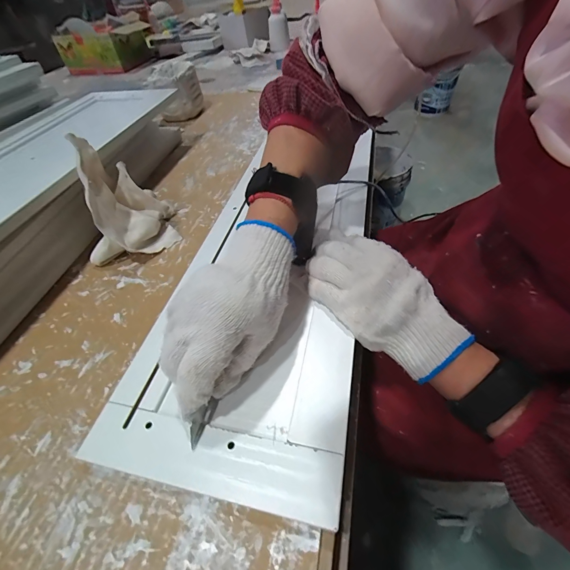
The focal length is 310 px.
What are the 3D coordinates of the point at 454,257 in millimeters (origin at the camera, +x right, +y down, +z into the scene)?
(183, -30, 334)

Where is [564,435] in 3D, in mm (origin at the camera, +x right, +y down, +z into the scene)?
(169, 91, 187)

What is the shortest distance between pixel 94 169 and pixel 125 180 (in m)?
0.033

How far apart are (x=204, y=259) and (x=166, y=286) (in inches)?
2.00

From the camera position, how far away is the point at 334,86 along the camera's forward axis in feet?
0.829

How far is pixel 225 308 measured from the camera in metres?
0.195

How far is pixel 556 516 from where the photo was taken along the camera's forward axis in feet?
0.585

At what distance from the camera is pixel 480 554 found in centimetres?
74.6

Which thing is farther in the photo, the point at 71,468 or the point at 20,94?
the point at 20,94

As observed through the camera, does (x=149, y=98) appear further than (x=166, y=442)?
Yes

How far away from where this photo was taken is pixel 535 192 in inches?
7.25

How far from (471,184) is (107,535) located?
1996 mm

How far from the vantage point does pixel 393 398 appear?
0.328 metres

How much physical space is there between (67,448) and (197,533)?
0.388 ft

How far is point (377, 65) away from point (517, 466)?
0.295 m

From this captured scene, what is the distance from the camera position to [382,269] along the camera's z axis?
0.248m

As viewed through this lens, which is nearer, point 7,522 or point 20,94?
point 7,522

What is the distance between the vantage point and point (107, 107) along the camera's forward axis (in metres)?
0.534

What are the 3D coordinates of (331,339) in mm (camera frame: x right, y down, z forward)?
(39, 46, 258)

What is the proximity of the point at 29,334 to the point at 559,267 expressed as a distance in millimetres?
455

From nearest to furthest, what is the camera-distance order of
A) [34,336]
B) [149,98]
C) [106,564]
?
[106,564] → [34,336] → [149,98]

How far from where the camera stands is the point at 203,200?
1.448 feet

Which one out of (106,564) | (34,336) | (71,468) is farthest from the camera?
(34,336)
